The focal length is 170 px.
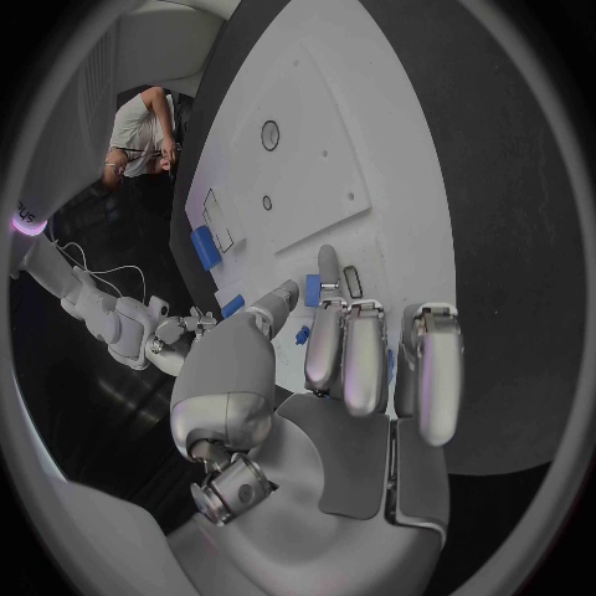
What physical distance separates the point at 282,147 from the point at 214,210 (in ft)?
0.42

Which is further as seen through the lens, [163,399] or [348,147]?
[163,399]

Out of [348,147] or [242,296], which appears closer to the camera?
[348,147]

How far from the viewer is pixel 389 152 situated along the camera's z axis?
84mm

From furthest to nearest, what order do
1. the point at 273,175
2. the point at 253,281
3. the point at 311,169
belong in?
the point at 253,281, the point at 273,175, the point at 311,169

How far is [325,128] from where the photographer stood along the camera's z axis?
0.304ft

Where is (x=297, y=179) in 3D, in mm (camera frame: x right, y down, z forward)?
(-3, -76, 122)

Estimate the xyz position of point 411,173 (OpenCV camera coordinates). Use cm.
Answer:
(6.9, -6.3, 8.1)

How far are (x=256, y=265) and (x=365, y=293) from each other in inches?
5.70

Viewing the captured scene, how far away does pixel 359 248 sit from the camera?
0.388 ft

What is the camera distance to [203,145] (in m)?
0.19

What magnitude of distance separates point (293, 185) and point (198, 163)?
0.719 feet

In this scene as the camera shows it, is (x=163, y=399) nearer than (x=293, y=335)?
No

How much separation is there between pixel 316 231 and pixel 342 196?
0.03m

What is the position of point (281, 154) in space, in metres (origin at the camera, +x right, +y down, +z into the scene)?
(-0.016, -0.095, 0.120)

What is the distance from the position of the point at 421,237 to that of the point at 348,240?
0.06 metres

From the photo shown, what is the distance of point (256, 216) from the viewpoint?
0.17 m

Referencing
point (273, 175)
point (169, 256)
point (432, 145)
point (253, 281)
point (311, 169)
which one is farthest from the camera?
point (169, 256)

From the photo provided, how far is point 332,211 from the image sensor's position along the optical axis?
0.12m

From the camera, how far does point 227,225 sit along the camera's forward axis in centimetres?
19.0

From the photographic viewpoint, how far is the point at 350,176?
9.9cm

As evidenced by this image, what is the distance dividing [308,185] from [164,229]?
55.32 inches

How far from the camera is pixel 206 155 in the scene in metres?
0.19
